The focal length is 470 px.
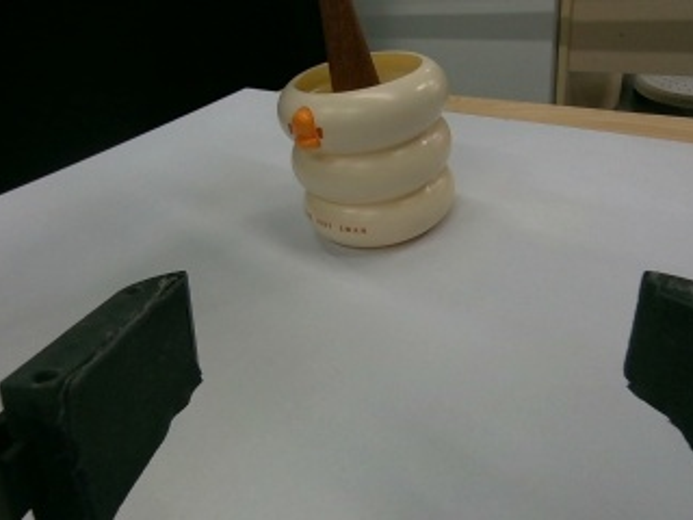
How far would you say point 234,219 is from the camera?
0.368m

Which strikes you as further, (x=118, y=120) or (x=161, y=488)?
(x=118, y=120)

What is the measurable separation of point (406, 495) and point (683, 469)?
0.098 metres

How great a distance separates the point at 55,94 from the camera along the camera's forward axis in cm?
80.1

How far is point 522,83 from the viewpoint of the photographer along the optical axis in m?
1.438

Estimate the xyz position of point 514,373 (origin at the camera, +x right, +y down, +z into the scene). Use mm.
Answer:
(74, 50, 205)

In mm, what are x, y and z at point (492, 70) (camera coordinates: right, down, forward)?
(470, -608, 1484)

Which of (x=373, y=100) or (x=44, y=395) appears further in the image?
(x=373, y=100)

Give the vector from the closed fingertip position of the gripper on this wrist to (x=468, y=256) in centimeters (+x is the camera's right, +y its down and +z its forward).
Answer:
(5.9, -0.8, 16.5)

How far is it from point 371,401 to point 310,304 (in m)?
0.079

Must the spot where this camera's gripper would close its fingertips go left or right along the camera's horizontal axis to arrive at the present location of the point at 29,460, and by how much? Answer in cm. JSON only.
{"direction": "left", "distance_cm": 5.4}

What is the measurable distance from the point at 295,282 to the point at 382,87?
0.404 ft

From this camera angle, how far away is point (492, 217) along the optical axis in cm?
30.5

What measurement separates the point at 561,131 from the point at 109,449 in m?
0.412

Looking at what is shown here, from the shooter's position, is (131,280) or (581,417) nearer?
(581,417)

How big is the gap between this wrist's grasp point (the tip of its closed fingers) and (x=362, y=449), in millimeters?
106

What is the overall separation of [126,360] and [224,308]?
0.216 metres

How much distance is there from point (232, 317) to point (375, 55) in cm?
18.6

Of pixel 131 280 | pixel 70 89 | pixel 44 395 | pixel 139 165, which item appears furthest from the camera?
pixel 70 89

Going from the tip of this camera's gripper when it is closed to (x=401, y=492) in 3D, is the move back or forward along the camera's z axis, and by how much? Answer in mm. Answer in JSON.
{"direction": "forward", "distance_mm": 61}

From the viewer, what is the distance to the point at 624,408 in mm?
181

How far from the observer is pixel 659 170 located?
1.027 ft

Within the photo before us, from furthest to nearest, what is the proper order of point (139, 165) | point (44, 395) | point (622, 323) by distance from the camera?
1. point (139, 165)
2. point (622, 323)
3. point (44, 395)

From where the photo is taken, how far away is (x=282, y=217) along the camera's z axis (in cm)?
35.8

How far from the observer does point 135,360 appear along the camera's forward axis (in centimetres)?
7.3

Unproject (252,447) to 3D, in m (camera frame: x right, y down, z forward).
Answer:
(-0.040, 0.080, 0.202)

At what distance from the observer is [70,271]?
13.85 inches
